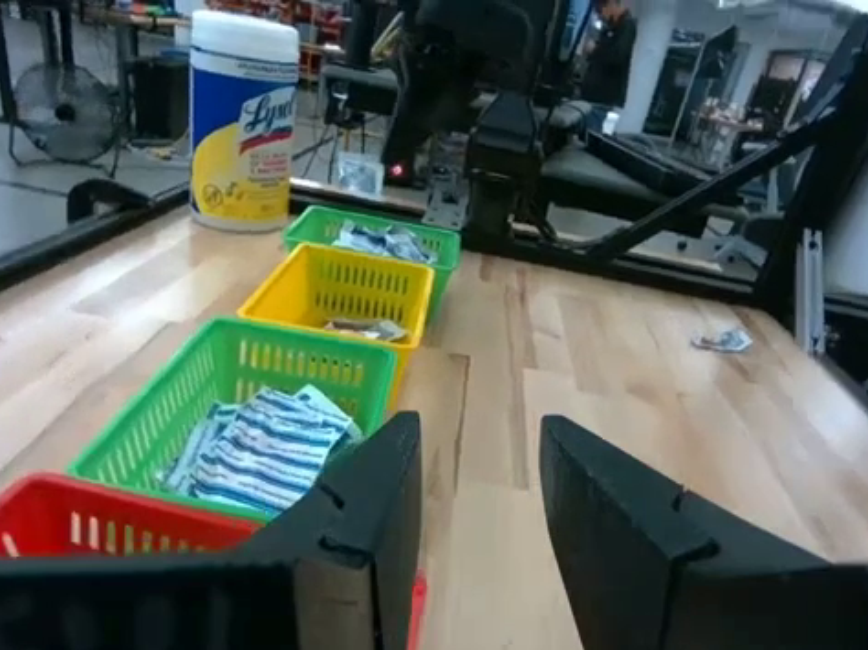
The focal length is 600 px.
What depth would a depth sensor at the camera report for the red bin at <63, 522>?
Answer: roughly 228 mm
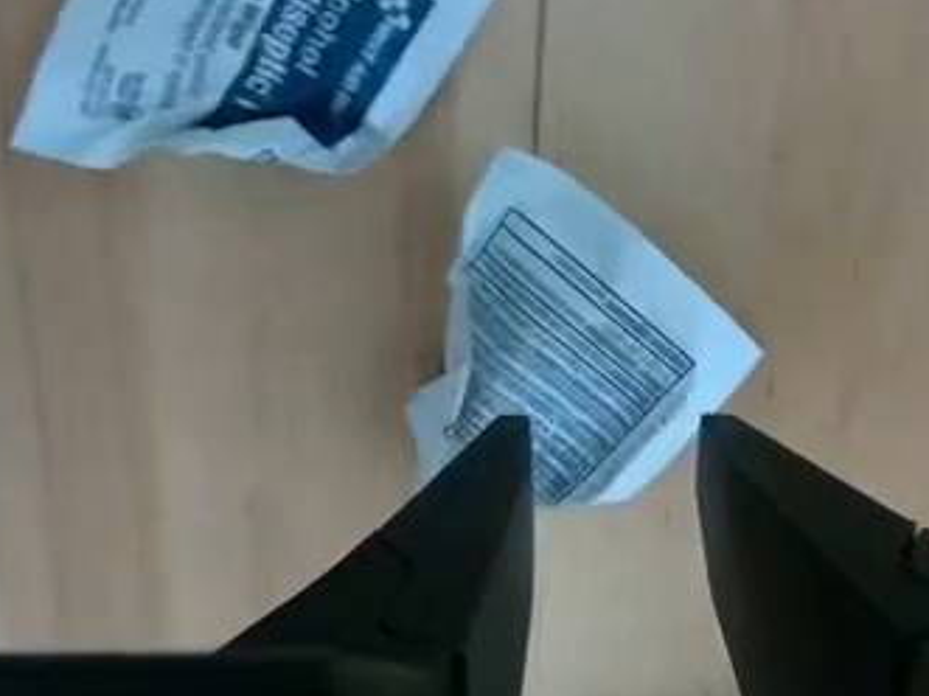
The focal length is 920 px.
What depth would a depth sensor at the camera report for the barcoded sachet at <573, 371>?
Answer: roughly 126 mm
